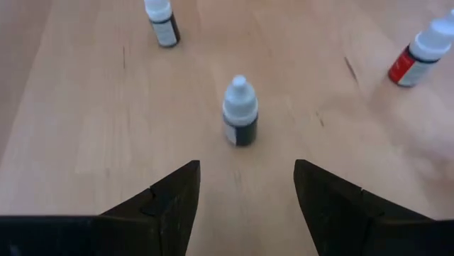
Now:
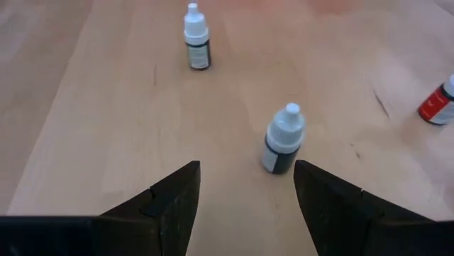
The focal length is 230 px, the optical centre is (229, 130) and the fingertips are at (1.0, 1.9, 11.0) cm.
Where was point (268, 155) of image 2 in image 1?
[228, 129]
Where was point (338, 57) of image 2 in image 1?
[310, 22]
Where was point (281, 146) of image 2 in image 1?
[237, 119]
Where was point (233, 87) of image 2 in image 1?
[201, 62]
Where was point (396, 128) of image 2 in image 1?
[363, 93]
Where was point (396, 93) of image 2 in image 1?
[367, 57]
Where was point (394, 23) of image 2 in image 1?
out of view
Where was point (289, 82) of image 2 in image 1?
[257, 52]
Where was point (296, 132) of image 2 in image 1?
[247, 105]
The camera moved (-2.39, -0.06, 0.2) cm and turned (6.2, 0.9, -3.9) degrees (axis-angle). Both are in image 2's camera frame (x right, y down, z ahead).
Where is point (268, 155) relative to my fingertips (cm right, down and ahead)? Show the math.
Same point in image 1: (228, 129)
Lens distortion: small
Corrected for the turn = (228, 129) rotated by (-6.2, -0.9, 3.9) degrees = (224, 154)
Disparity in x = 224 - 268 = -44 px
Pixels from centre = 224 - 229 = -5 px
Depth = (focal length * move right - pixels from centre * move ahead) / disparity = (230 * (-2.39) - (-5) * 0.2) / (-44) = (-549.7 - (-1)) / (-44) = -548.7 / (-44) = 12.5 cm
Right of the camera = (x - centre x) * depth / focal length = (268 - 229) * 12.5 / 230 = 2.1 cm
Down from the camera = (y - centre y) * depth / focal length = (155 - 130) * 12.5 / 230 = 1.4 cm
Offset = (right, down, depth) - fingertips = (2.1, 1.4, 12.5) - (1.0, 1.9, 11.0) = (1.1, -0.5, 1.5) cm
Would the fingertips close on that exact spot? no
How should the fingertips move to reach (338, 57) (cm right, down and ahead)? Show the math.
Same point in image 1: (310, 22)
Lens distortion: small
Corrected for the turn = (310, 22) rotated by (-6.2, -0.9, 3.9) degrees = (309, 57)
Disparity in x = 309 - 338 = -29 px
Pixels from centre = 309 - 229 = 80 px
Depth = (focal length * move right - pixels from centre * move ahead) / disparity = (230 * (-2.39) - 80 * 0.2) / (-29) = (-549.7 - 16) / (-29) = -565.7 / (-29) = 19.5 cm
Right of the camera ~ 9.4 cm
Down from the camera ~ -6.2 cm
Offset = (right, down, depth) - fingertips = (9.4, -6.2, 19.5) - (1.0, 1.9, 11.0) = (8.4, -8.1, 8.5) cm
Would the fingertips close on that exact spot? no
